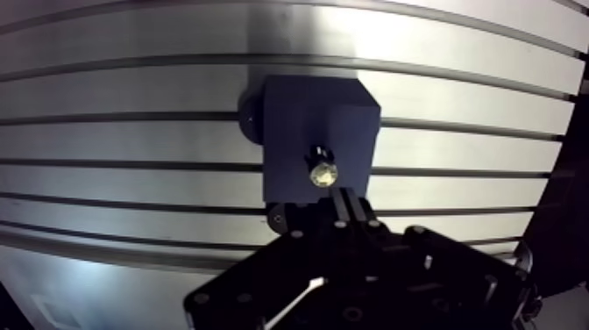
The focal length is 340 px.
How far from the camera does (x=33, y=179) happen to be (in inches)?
12.27

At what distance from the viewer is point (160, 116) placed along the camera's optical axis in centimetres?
28.4

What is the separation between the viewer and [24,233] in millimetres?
357

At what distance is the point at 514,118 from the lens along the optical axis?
0.278m

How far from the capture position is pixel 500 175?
12.46 inches

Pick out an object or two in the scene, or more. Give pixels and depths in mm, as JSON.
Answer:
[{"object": "bolt", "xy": [322, 168], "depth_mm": 200}]

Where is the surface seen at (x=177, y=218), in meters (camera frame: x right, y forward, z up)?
(-0.109, 0.336, -0.052)

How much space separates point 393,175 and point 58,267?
17.03 inches

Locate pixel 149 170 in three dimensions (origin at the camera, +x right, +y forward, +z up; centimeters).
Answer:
(-12.7, 30.7, -0.2)

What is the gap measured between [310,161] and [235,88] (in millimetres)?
100

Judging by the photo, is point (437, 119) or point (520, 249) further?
point (520, 249)

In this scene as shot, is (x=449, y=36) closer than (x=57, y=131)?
Yes

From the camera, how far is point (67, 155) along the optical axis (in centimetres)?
29.7

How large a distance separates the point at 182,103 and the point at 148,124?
0.040 m

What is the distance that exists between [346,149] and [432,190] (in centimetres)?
15.6

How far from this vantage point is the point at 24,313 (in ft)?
1.443

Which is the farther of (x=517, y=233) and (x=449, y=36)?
(x=517, y=233)

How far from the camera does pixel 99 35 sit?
0.785ft
